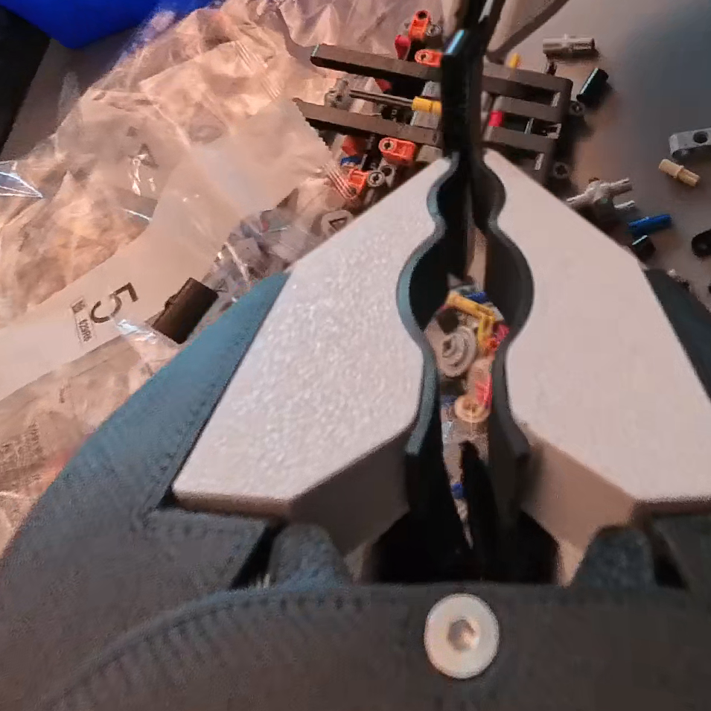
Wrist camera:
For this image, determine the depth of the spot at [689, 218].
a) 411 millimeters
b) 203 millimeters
b
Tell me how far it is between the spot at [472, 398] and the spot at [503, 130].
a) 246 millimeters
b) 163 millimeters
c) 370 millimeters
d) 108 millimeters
d
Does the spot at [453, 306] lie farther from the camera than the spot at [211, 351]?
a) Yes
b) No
a
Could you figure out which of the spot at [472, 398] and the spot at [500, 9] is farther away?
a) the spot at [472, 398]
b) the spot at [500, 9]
a
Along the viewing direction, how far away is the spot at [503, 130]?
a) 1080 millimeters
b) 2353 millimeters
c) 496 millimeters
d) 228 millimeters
d
